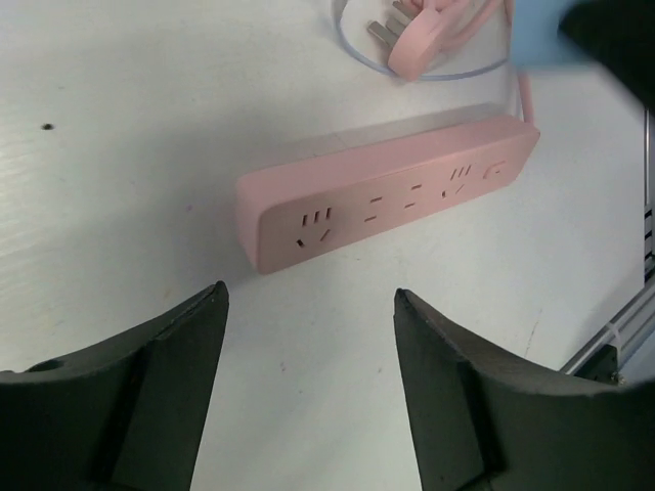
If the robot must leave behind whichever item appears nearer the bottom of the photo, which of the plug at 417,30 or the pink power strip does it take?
The plug.
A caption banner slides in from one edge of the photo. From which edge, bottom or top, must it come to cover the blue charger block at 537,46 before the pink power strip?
Top.
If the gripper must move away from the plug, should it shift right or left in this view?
Left.
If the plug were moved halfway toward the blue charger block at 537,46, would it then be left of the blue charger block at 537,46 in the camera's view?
Yes.
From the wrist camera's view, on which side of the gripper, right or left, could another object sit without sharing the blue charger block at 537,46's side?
Left.
